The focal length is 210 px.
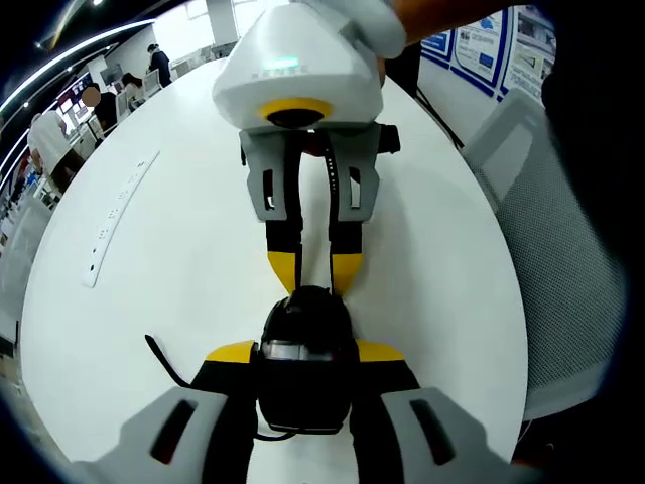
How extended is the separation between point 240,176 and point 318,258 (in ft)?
0.498

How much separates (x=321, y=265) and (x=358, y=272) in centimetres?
3.3

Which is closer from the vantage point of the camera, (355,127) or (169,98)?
(355,127)

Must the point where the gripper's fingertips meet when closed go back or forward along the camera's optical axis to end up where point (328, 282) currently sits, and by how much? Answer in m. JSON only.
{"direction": "forward", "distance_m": 0.064}

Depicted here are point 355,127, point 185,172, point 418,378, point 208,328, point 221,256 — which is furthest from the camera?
point 185,172

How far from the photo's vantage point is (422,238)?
0.199m

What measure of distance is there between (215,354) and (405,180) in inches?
10.30

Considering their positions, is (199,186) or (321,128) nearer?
(321,128)

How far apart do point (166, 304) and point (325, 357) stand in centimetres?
17.6

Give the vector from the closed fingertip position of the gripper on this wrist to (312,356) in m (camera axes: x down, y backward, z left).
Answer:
(-0.013, 0.037, 0.004)

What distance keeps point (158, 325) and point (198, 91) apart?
2.573 ft

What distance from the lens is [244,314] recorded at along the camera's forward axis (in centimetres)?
16.7

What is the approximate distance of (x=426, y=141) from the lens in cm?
29.3

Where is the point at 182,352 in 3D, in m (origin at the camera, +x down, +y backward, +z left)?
(0.096, -0.147, 0.117)

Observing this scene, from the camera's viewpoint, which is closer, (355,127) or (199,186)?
(355,127)

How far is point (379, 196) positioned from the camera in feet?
0.748

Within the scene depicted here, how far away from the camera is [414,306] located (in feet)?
0.542

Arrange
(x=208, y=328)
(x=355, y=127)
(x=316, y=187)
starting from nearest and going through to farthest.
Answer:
(x=355, y=127) < (x=208, y=328) < (x=316, y=187)

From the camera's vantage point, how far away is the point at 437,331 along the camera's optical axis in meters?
0.152

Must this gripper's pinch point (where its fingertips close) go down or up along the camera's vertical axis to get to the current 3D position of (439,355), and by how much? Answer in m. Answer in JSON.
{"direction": "down", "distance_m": 0.036}

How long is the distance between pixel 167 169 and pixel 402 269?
0.370 m

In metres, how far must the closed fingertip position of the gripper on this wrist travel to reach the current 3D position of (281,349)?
0.041

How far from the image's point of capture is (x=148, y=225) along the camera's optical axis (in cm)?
22.1

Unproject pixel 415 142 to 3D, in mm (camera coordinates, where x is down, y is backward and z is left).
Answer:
(-167, -288, -166)

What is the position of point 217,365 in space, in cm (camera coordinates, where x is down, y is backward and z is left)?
(5.1, -7.3, 4.1)

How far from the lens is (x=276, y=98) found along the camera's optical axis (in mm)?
64

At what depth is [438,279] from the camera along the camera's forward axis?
0.578 feet
